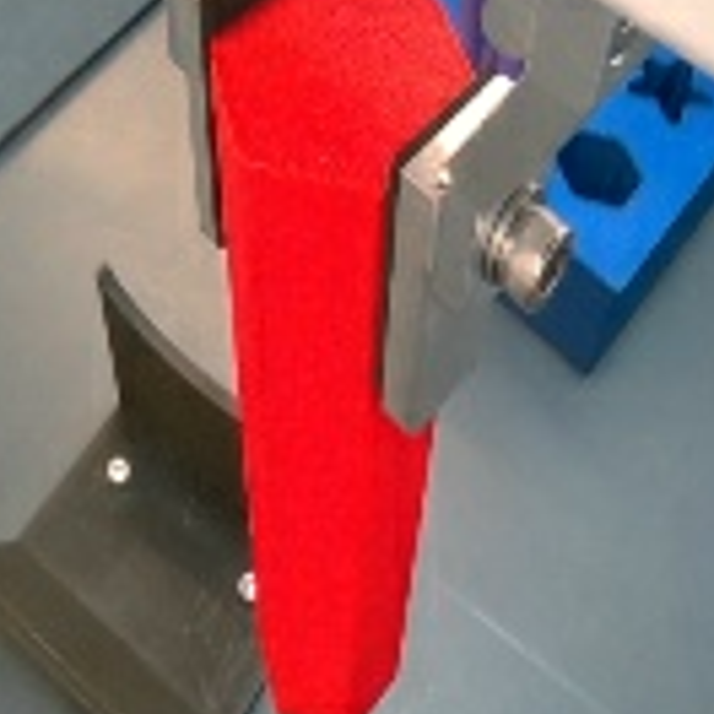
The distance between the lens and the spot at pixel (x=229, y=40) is 5 inches.
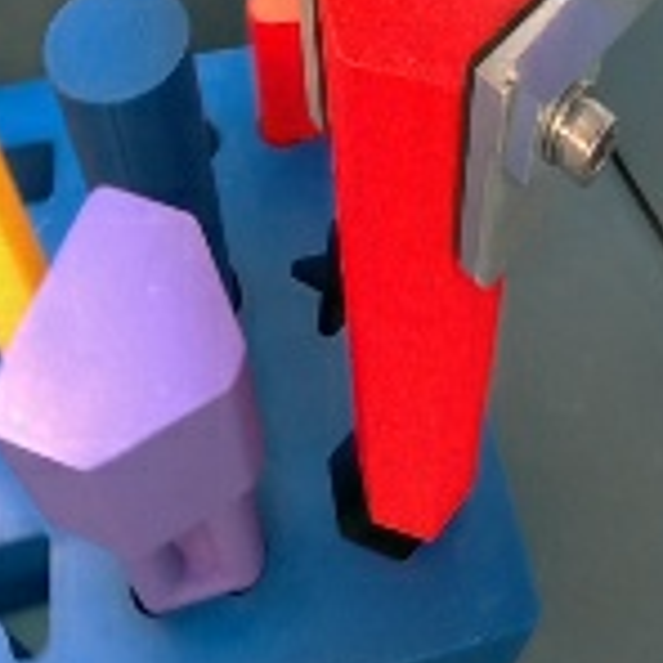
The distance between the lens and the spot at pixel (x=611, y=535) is 11 inches.
